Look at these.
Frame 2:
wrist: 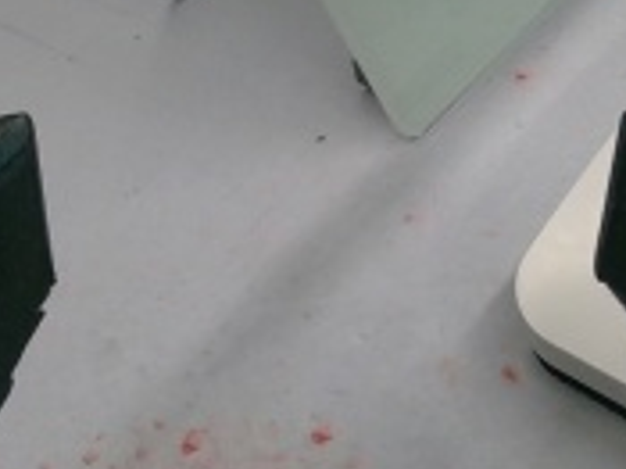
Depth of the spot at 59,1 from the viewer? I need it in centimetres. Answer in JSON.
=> {"result_cm": 33.4}
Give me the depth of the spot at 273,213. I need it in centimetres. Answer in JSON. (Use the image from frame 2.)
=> {"result_cm": 22.8}
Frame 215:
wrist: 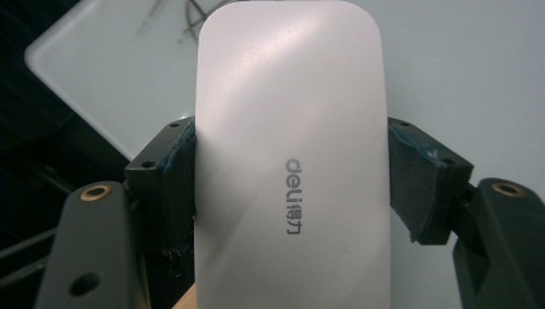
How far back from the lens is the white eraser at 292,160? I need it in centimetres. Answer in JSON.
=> {"result_cm": 9.8}
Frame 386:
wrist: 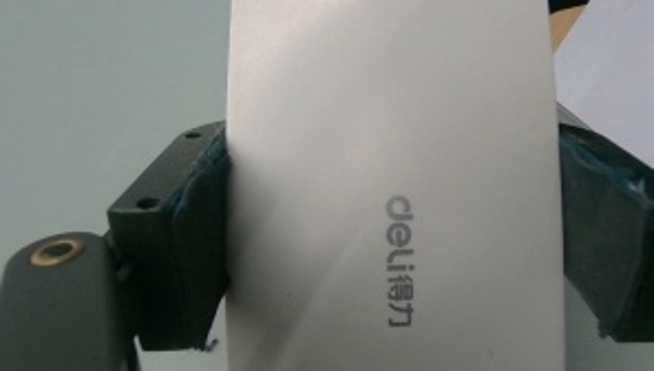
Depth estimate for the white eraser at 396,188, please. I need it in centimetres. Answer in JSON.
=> {"result_cm": 9.6}
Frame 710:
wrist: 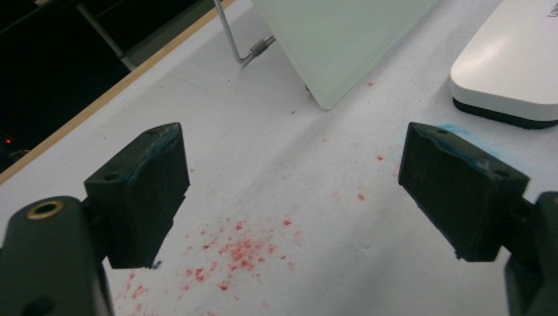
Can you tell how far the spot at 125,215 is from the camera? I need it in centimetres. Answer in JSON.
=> {"result_cm": 6.9}
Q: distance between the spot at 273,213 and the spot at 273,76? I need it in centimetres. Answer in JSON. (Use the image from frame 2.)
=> {"result_cm": 6.1}
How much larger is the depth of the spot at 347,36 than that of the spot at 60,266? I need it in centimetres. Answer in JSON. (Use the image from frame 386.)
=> {"result_cm": 2.7}
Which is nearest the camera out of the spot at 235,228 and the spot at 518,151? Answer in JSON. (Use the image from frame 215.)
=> {"result": "spot at 235,228"}
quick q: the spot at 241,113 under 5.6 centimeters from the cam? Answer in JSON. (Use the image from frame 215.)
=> {"result": false}
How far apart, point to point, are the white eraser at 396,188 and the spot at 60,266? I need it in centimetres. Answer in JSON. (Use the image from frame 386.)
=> {"result_cm": 5.8}
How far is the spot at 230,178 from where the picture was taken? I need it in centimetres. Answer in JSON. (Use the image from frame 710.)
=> {"result_cm": 21.3}
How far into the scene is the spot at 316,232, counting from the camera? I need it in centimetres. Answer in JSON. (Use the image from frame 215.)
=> {"result_cm": 9.6}
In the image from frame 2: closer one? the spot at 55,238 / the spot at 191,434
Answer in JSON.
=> {"result": "spot at 191,434"}
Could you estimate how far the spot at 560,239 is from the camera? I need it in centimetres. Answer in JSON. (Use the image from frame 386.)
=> {"result_cm": 9.3}
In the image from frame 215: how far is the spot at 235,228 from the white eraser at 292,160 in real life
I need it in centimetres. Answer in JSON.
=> {"result_cm": 3.1}
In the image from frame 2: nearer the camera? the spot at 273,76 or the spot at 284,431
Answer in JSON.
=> {"result": "spot at 284,431"}
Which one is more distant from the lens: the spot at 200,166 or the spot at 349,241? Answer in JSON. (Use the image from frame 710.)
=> {"result": "spot at 200,166"}
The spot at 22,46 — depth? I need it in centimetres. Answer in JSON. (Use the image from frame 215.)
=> {"result_cm": 137.5}
